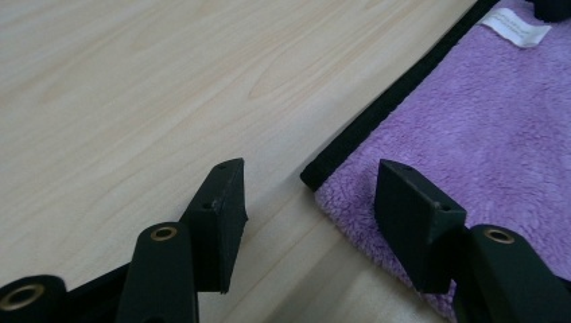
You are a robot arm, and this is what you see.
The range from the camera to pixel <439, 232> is 67 millimetres.
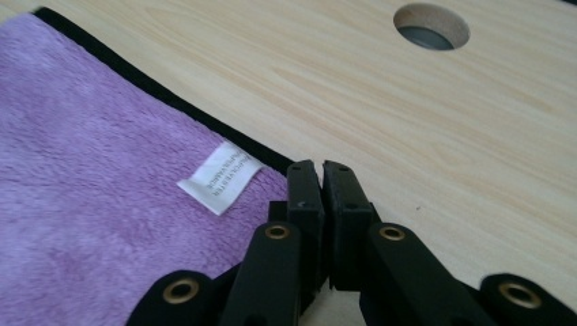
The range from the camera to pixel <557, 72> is 177 millimetres.
